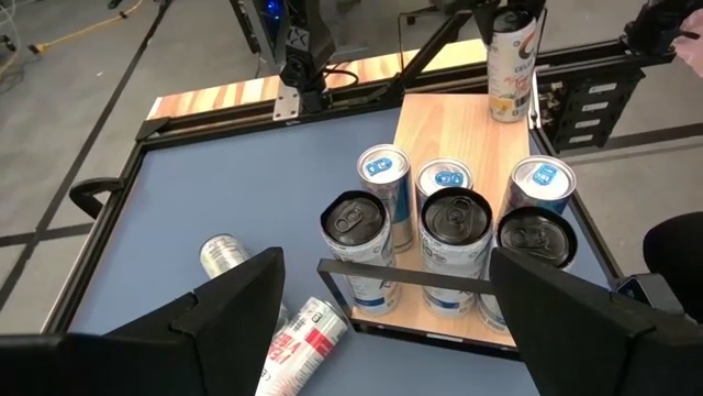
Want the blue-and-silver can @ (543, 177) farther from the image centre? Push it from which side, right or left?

left

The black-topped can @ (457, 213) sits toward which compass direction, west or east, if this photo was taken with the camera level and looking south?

west

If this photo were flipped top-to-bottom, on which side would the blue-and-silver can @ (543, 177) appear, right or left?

right

